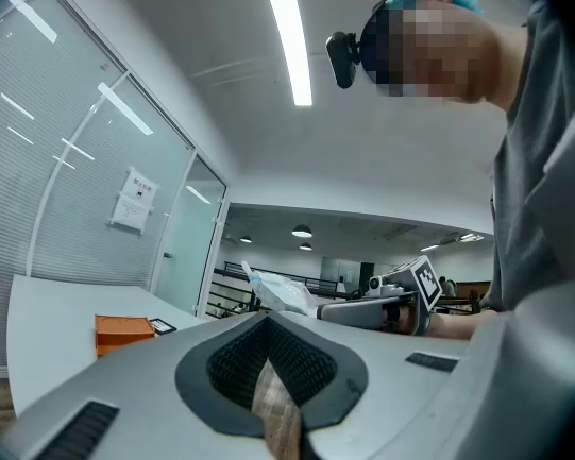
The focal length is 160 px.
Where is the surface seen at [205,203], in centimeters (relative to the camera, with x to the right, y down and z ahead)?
(-116.2, -38.4, 208.4)

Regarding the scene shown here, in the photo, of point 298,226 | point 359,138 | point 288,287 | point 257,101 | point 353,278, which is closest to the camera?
point 288,287

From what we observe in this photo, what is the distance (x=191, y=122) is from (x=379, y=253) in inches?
284.83

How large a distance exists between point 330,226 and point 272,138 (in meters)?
4.285

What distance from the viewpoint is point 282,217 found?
5.825 m

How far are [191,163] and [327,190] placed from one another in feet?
6.319

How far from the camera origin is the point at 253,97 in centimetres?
207.2

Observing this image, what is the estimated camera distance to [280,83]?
1.870 meters

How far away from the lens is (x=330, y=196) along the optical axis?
7.827 feet

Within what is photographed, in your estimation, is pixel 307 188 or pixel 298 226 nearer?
pixel 307 188

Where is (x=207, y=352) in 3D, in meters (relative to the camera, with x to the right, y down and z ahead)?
(-0.032, 0.052, 0.053)

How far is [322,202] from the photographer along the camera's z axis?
237.3 cm

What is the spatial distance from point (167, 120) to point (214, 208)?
139.2 centimetres

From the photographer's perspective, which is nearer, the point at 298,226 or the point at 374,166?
the point at 374,166

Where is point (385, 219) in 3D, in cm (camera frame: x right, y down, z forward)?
(146.8, -15.6, 224.7)

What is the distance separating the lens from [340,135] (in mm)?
2683

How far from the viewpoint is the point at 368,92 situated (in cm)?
184.6

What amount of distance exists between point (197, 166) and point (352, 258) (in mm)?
6123

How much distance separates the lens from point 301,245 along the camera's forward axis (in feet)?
19.144

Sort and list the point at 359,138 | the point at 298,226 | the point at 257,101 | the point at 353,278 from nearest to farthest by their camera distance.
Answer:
the point at 257,101 < the point at 359,138 < the point at 298,226 < the point at 353,278

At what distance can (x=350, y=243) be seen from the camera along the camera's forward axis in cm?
632.1

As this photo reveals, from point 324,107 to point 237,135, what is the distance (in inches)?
60.87

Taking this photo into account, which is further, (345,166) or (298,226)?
(298,226)
